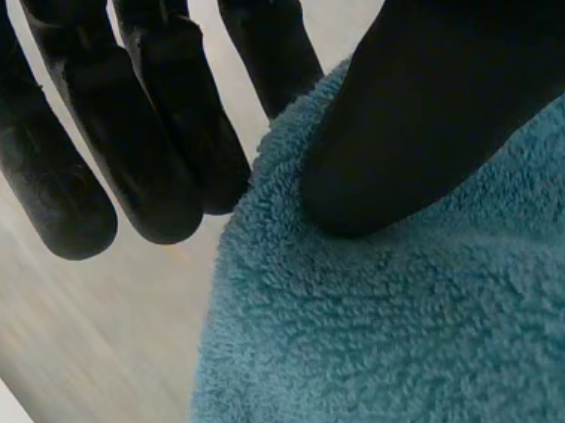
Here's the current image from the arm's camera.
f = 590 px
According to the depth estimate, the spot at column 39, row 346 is 607 millimeters from the camera.
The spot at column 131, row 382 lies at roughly 573 millimeters from the camera.
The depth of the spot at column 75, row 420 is 589 millimeters.
